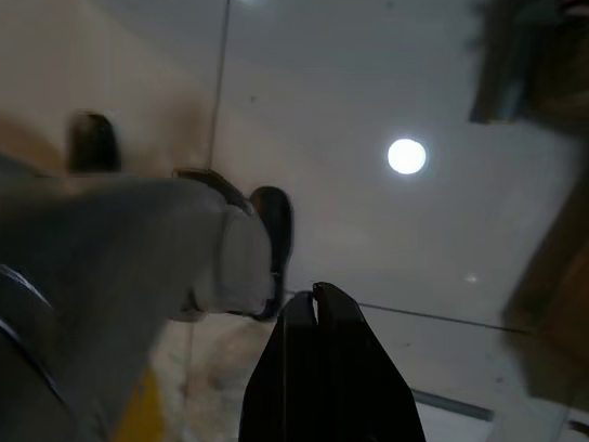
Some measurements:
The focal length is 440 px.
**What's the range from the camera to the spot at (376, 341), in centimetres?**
8.1cm.

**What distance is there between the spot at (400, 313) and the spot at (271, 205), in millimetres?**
226mm.

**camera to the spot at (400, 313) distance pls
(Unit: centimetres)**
59.0cm.

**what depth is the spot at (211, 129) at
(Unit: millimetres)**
552mm.

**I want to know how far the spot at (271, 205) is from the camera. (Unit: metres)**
0.560m.

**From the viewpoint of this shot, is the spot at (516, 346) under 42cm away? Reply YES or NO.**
NO.

